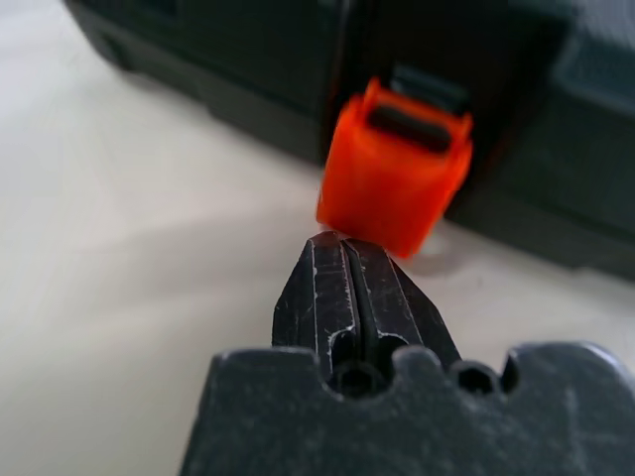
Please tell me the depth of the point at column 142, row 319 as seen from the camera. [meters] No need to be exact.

0.10

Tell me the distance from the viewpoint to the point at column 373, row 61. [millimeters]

81

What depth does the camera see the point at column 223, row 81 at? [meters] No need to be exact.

0.09

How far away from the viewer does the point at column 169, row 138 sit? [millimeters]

123

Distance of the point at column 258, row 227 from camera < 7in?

Yep

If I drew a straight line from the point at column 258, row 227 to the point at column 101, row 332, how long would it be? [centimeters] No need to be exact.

5

